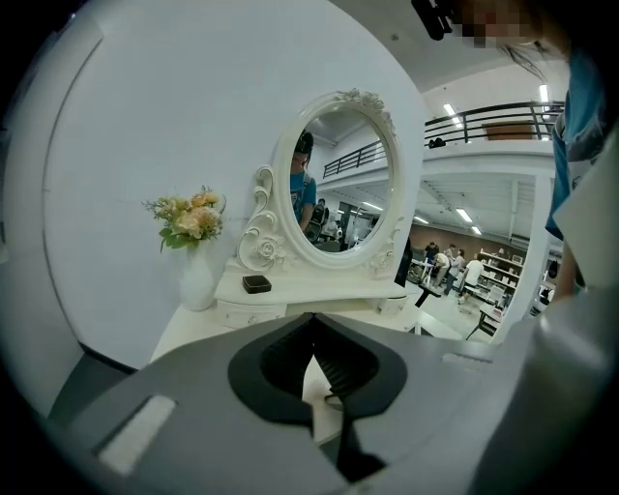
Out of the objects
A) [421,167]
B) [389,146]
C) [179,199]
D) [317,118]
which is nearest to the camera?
[179,199]

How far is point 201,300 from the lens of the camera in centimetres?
32.6

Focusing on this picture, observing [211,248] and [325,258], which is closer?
[211,248]

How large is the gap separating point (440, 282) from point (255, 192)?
5.188 m

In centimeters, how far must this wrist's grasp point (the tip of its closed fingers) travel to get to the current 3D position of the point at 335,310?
44.6

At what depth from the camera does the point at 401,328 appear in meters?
0.446

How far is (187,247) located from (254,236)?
0.185m

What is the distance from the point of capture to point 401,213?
1.947 ft

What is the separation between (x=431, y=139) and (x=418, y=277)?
153.92 inches

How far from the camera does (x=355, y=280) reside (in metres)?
0.592

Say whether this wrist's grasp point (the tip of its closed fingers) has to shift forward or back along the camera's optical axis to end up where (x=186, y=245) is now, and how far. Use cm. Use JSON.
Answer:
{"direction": "forward", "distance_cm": 15.9}

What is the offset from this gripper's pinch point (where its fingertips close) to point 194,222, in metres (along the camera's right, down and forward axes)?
(-0.263, -0.101, 0.159)

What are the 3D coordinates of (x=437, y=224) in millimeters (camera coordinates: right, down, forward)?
(4096, -650, 3860)

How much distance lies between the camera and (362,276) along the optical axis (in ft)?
1.997

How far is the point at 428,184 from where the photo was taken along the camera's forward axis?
9.191ft

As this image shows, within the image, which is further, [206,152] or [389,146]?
[389,146]

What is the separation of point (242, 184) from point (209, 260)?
0.256 m

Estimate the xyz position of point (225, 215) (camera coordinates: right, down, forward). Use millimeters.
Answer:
(-260, -90, 403)

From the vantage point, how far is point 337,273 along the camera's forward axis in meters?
0.551

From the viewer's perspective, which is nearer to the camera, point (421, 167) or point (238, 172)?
point (238, 172)

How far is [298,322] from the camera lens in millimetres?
91

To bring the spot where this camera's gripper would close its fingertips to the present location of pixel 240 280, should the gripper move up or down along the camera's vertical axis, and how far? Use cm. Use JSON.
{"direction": "down", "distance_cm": 5.0}

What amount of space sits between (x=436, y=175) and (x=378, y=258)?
2.712 m

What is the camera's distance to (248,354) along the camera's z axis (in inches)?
2.12

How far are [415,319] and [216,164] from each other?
920 mm

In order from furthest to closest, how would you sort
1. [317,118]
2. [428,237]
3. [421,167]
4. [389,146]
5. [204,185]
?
[428,237], [421,167], [389,146], [317,118], [204,185]

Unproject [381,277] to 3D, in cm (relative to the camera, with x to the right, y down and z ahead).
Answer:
(33.8, 16.1, 65.7)
